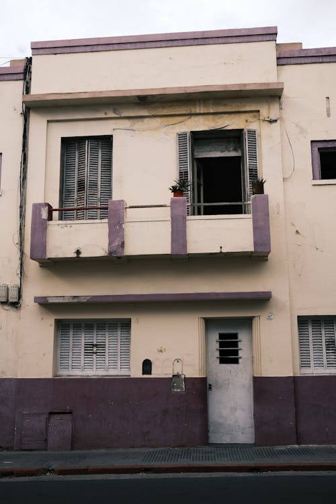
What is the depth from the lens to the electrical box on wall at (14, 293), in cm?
1090.6
